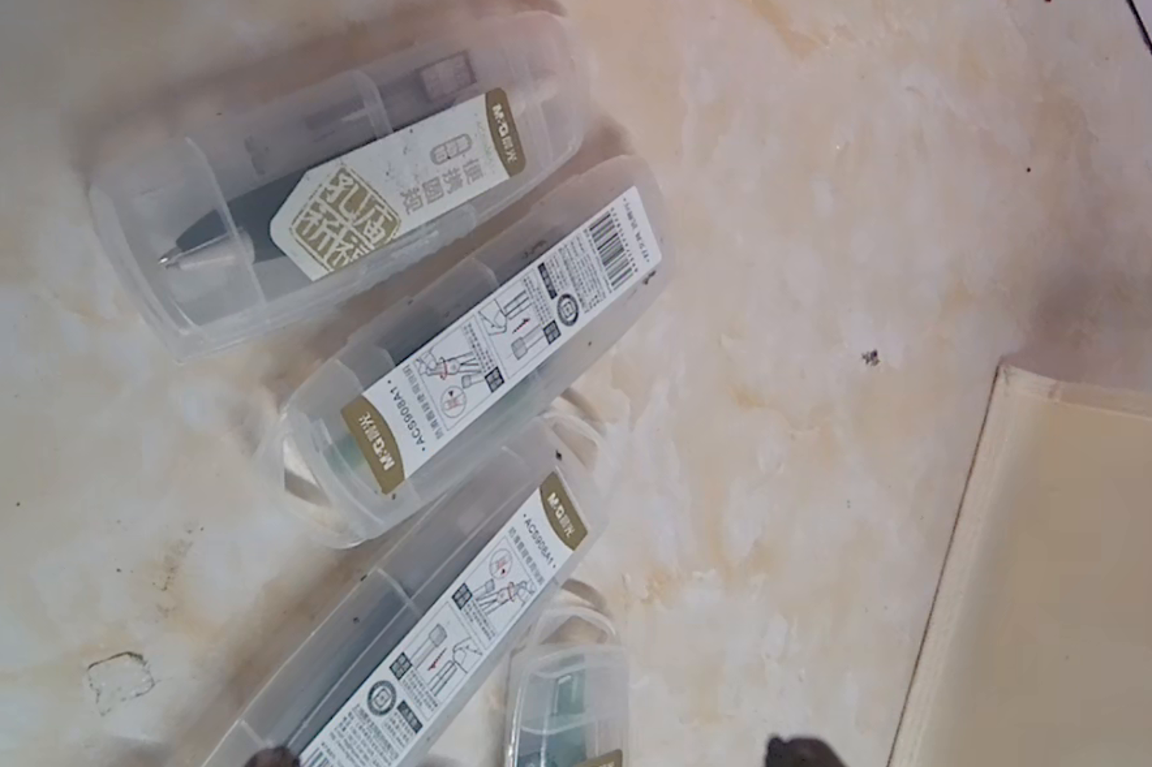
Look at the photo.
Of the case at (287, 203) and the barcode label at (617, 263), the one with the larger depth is the barcode label.
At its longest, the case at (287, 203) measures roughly 0.130 m.
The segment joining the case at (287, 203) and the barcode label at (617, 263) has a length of 0.101 m.
